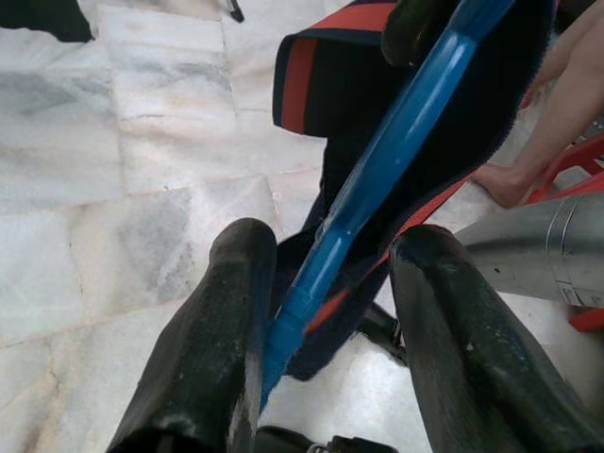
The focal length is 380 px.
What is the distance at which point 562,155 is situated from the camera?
0.98 m

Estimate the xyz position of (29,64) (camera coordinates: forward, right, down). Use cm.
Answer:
(86.5, -63.4, -38.9)

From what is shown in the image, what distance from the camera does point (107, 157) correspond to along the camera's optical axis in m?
0.82

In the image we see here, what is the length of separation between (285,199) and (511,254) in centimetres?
57.1

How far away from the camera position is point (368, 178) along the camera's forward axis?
9.6 centimetres

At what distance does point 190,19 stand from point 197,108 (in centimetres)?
28.6

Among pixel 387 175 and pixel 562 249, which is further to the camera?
pixel 562 249

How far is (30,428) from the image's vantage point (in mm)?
620

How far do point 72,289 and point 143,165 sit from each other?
0.30 metres

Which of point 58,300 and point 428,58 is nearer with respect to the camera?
point 428,58

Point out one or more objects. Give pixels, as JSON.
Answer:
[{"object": "blue hanger", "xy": [396, 142]}]

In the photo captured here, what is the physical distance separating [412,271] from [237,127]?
0.88 metres

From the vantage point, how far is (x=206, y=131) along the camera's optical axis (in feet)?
2.92

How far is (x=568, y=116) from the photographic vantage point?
0.86 meters

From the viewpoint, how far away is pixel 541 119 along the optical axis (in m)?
0.90

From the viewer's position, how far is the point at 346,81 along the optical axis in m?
0.16

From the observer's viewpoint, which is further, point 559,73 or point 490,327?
point 559,73

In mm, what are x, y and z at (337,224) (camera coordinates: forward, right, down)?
(103, 10, -2)
